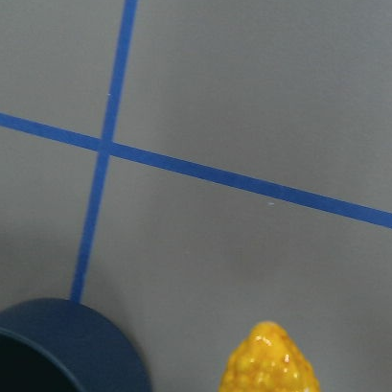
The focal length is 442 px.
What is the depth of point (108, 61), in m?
0.336
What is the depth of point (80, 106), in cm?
34.3
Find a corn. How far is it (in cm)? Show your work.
Pixel: (269, 386)
Opposite edges: (221, 379), (317, 379)
Apparent span = 317 - 221 = 96 px
Actual span ~ 3.4 cm
Distance = focal length * actual span / apparent span = 442 * 3.4 / 96 = 15.7 cm
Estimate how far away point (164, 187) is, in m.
0.334
